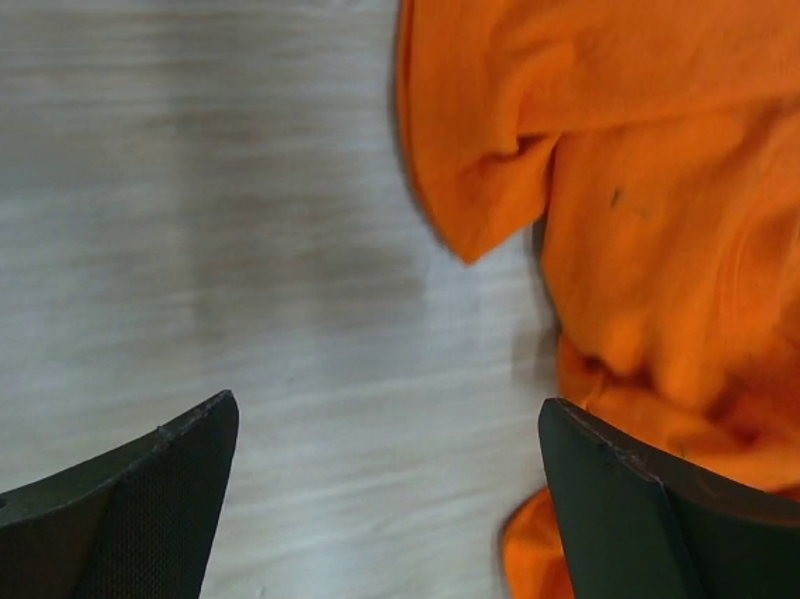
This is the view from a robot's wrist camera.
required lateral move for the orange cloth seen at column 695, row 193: Right
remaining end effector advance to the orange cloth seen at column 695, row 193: 59 mm
